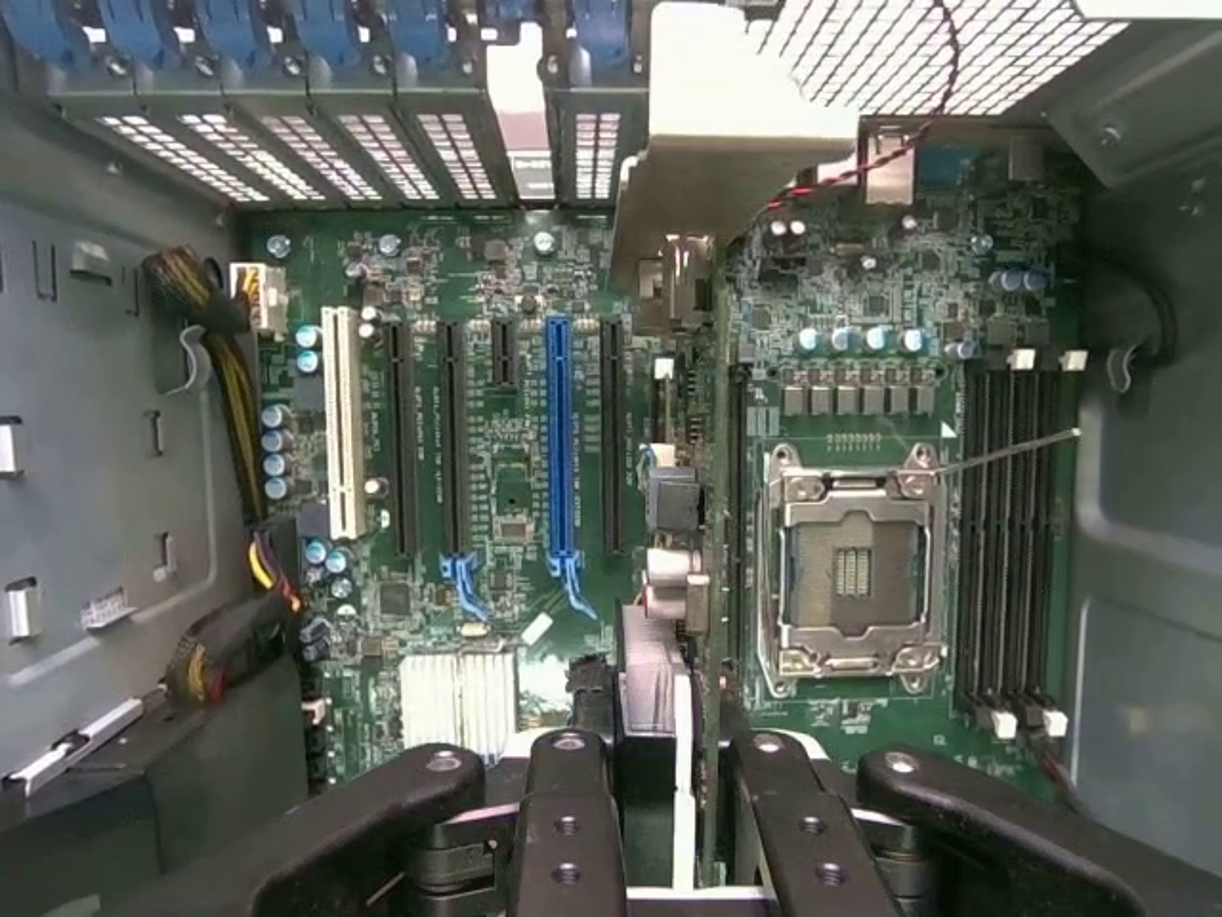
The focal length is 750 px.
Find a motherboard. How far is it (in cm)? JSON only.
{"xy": [503, 444], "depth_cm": 29.3}
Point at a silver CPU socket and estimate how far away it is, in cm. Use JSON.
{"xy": [850, 539], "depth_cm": 29.8}
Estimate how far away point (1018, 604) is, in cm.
30.3
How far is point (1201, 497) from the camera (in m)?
0.244
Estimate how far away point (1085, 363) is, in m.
0.297
